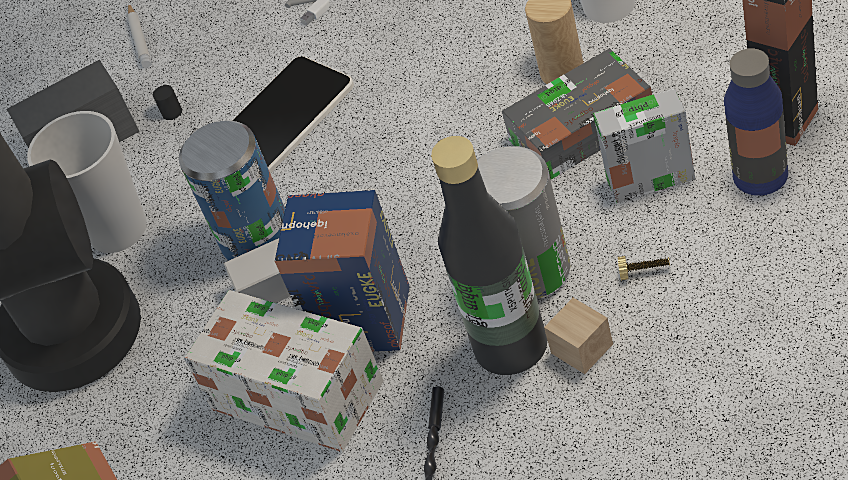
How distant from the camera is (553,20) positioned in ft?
4.834

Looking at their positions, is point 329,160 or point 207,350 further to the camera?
point 329,160

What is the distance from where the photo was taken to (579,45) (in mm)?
1519

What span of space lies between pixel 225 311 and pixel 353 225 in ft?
0.426

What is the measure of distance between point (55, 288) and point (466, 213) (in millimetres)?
370

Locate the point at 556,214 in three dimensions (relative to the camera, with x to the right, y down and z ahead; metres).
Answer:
(0.104, -0.020, 1.342)

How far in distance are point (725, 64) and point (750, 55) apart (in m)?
0.185

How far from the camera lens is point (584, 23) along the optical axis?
158.2 cm

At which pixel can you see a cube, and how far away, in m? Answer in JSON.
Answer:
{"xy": [578, 335], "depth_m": 1.313}

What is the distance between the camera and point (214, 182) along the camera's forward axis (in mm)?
1390

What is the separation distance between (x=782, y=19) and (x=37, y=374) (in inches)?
26.29

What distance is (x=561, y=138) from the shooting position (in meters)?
1.441

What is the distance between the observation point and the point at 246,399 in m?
1.339

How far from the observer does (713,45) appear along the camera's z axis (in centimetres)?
152.8

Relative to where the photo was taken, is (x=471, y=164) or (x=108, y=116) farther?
(x=108, y=116)

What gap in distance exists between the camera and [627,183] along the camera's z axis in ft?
4.655

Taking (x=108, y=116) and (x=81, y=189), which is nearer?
(x=81, y=189)

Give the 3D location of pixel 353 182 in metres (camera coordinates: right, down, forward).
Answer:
(-0.063, -0.051, 1.516)
